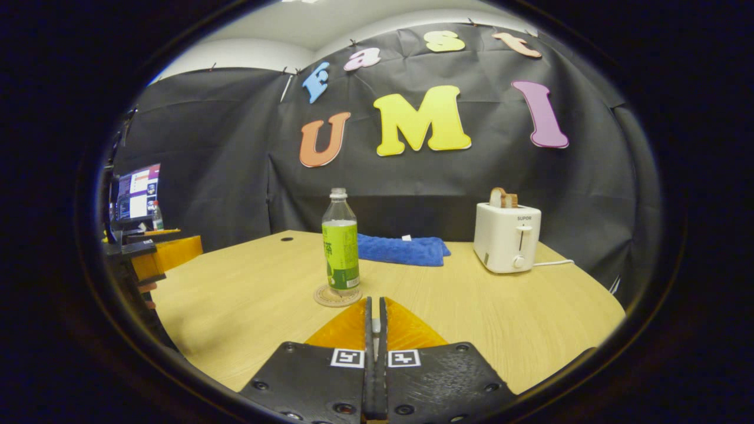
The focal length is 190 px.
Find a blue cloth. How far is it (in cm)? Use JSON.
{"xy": [422, 252], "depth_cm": 54.3}
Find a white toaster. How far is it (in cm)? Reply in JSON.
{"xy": [506, 231], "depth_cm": 34.9}
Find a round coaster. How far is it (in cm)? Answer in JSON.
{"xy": [328, 299], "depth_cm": 31.6}
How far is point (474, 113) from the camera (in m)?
0.503
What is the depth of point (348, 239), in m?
0.303
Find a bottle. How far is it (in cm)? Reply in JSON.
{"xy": [339, 219], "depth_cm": 29.6}
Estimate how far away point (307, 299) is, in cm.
32.0
